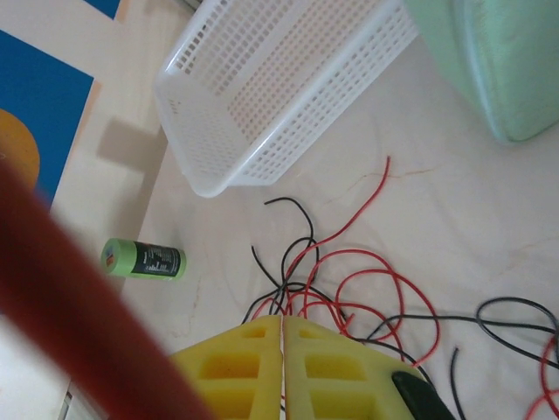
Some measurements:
Which way should the small green cylinder @ column 127, row 258 slide to reach the nearer side edge of the photo, right or left? left
Is the strip of image to the left of the mint-green case @ column 495, row 47 narrower than the strip to its right? no
Which half of the photo could you skip when looking for the part of the mint-green case @ column 495, row 47, left or right? left
